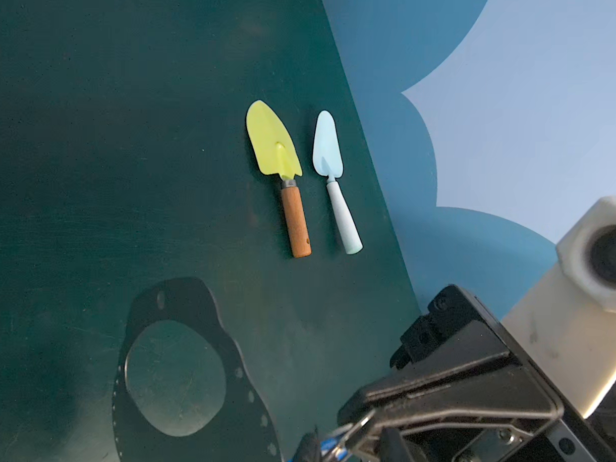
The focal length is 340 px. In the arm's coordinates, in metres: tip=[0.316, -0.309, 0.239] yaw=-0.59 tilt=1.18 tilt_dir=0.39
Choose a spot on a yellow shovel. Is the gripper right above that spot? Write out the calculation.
Yellow shovel: at (271, 141)
Spot straight below the gripper: (62, 430)
Gap right in the picture ~ 0.122 m
Gap up in the picture ~ 0.286 m
Picture right, in the arm's axes = (cos(yaw), sin(yaw)) = (cos(-0.59), sin(-0.59)) = (0.831, -0.556)
Picture up, in the arm's axes = (-sin(yaw), cos(yaw)) = (0.556, 0.831)
Move = gap right * picture right + gap up * picture up = 0.122 * (0.831, -0.556) + 0.286 * (0.556, 0.831) = (0.260, 0.170) m
Goal = tip + move = (0.316, -0.309) + (0.260, 0.170) = (0.576, -0.139) m
Distance to move = sqrt(0.260**2 + 0.170**2) = 0.311 m
Lined up (within 0.02 m)? 0.311 >= 0.02, so no
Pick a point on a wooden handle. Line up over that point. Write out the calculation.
Wooden handle: at (288, 194)
Spot straight below the gripper: (62, 430)
Gap right in the picture ~ 0.149 m
Gap up in the picture ~ 0.227 m
Picture right, in the arm's axes = (cos(yaw), sin(yaw)) = (cos(-0.59), sin(-0.59)) = (0.831, -0.556)
Picture up, in the arm's axes = (-sin(yaw), cos(yaw)) = (0.556, 0.831)
Move = gap right * picture right + gap up * picture up = 0.149 * (0.831, -0.556) + 0.227 * (0.556, 0.831) = (0.250, 0.106) m
Goal = tip + move = (0.316, -0.309) + (0.250, 0.106) = (0.566, -0.203) m
Distance to move = sqrt(0.250**2 + 0.106**2) = 0.272 m
Already lined up (within 0.02 m)? 0.272 >= 0.02, so no
